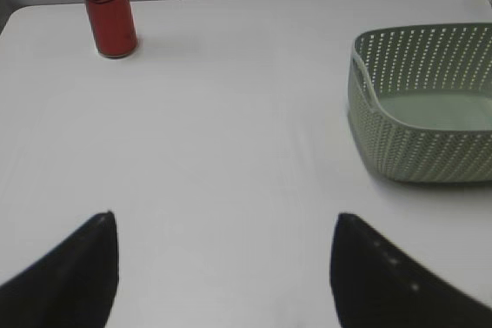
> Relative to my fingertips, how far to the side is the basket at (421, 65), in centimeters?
For the fingers to line up with the basket at (421, 65), the hand should shift 22.7 cm right.
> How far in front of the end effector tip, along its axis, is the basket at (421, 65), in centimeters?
Measured along the approach axis, the fingertips are short of the basket at (421, 65) by 38.3 cm.
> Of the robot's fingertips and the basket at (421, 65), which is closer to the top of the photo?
The basket at (421, 65) is nearer the top of the photo than the robot's fingertips.
